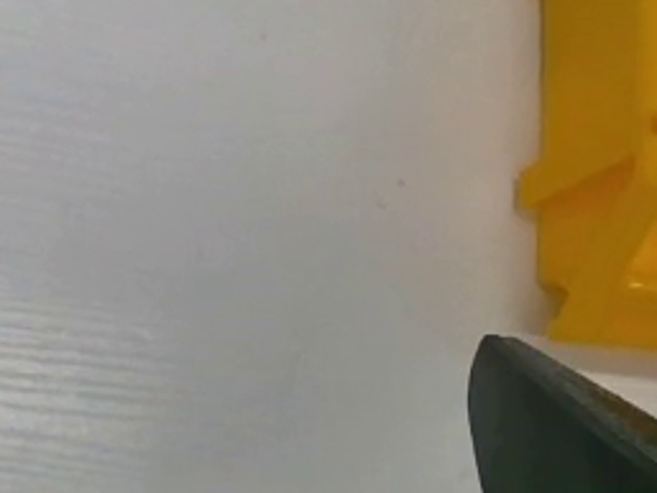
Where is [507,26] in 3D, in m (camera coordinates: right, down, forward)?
(0.063, -0.081, 0.416)

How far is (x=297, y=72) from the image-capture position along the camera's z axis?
38.0 centimetres

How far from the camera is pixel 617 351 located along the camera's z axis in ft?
1.304

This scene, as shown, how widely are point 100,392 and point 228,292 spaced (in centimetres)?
5.2

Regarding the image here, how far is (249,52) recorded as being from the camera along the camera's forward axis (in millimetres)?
375

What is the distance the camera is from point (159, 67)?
0.362 meters

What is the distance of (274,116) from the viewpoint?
37.3 cm

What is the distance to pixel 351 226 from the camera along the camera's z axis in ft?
1.225

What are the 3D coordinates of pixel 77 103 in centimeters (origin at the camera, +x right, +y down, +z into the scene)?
(-8.1, -4.6, 34.9)

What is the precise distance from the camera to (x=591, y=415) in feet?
0.367

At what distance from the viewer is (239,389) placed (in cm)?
34.6

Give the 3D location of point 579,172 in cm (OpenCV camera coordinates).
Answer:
(7.7, -2.3, 36.0)

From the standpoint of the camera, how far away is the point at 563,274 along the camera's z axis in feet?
1.219
